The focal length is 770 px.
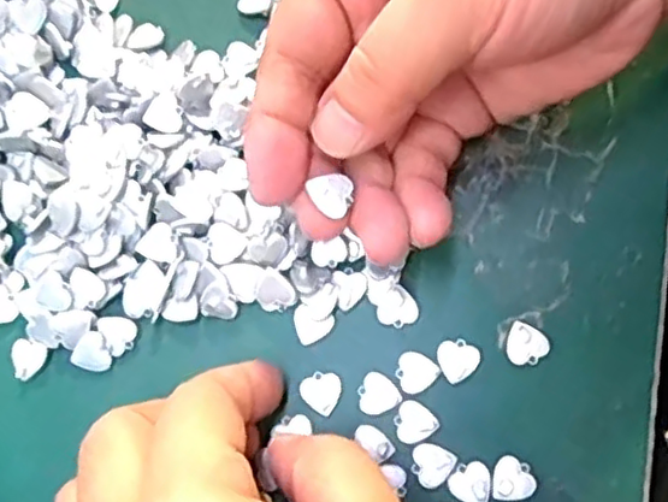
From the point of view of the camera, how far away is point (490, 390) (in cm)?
22.8

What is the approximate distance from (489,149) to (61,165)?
0.138 metres

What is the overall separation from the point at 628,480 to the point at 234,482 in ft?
0.387

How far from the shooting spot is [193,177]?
24.2cm

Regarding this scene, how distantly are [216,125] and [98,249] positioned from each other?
54mm

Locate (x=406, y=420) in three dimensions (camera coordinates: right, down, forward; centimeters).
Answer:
(2.1, 5.0, 22.7)

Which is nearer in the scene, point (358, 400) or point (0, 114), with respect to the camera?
point (358, 400)

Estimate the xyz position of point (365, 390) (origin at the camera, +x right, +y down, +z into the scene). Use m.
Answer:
(0.009, 0.042, 0.231)

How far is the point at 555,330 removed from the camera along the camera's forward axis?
0.757ft

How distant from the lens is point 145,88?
25.1 centimetres

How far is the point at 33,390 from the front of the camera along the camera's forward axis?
242 millimetres

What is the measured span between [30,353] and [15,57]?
9.8 cm

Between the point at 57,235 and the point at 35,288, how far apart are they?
18mm

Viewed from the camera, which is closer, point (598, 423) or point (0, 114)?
point (598, 423)

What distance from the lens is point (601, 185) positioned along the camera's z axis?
23.9 cm

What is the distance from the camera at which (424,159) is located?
21.7 centimetres

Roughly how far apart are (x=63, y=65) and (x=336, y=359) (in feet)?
0.450

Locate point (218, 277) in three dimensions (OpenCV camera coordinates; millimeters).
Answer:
(-35, 8, 237)

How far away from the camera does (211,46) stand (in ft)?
0.858

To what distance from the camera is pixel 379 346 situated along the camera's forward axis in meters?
0.234
